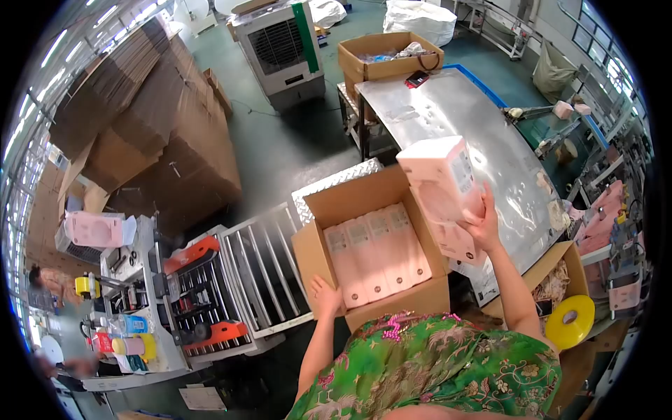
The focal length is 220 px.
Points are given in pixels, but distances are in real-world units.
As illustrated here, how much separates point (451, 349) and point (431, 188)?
338 millimetres

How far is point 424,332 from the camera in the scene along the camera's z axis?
0.264 metres

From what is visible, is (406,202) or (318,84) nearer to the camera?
(406,202)

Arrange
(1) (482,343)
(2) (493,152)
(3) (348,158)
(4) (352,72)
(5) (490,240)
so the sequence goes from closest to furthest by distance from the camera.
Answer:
1. (1) (482,343)
2. (5) (490,240)
3. (2) (493,152)
4. (4) (352,72)
5. (3) (348,158)

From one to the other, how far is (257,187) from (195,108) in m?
0.830

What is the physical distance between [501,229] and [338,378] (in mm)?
711

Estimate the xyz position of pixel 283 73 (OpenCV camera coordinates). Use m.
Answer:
(-0.391, -1.159, 1.517)

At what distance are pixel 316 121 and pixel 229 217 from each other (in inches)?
48.17

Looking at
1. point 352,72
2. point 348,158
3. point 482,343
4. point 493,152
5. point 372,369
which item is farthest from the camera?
point 348,158

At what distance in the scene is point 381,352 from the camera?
0.261m

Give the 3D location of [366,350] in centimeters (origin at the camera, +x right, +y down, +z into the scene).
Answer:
(5.5, 21.0, 27.4)

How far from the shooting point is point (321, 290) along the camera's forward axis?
0.651 meters

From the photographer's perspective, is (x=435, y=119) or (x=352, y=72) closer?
(x=435, y=119)

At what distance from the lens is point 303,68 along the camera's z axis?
60.54 inches

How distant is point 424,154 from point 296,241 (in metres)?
0.543

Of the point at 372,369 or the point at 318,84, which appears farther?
the point at 318,84

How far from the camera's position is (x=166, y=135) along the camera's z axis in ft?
2.722

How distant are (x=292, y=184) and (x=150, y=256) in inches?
46.48

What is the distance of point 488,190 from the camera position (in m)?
0.381

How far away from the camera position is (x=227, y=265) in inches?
40.23

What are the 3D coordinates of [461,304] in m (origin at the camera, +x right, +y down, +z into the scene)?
(0.607, 0.433, 0.798)

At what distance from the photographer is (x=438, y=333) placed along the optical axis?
0.244 m

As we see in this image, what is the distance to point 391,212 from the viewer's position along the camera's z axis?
2.812ft
